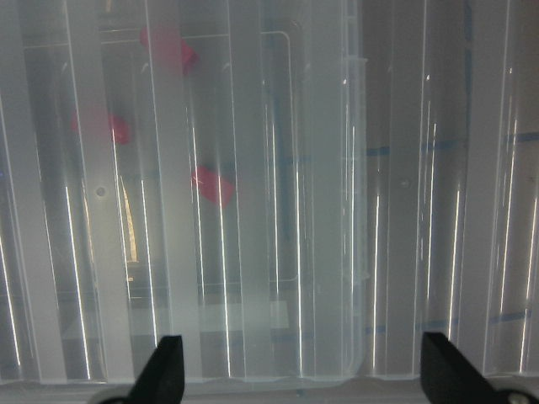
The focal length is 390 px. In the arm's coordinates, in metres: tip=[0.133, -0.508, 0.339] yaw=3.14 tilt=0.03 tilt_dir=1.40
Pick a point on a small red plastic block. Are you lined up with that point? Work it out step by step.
Small red plastic block: pixel (205, 178)
Spot straight below the gripper: (287, 248)
Gap right in the image: about -0.066 m
Gap up in the image: about 0.060 m
Image right, in the arm's axes = (cos(yaw), sin(yaw)) = (cos(3.14), sin(3.14)) = (-1.000, 0.002)
Image up, in the arm's axes = (-sin(yaw), cos(yaw)) = (-0.002, -1.000)
Move = gap right * image right + gap up * image up = -0.066 * (-1.000, 0.002) + 0.060 * (-0.002, -1.000) = (0.066, -0.060) m
Goal = tip + move = (0.133, -0.508) + (0.066, -0.060) = (0.199, -0.568) m
Length of the move = sqrt(0.066^2 + (-0.060)^2) = 0.089 m
Lined up (within 0.02 m)? 0.089 >= 0.02, so no
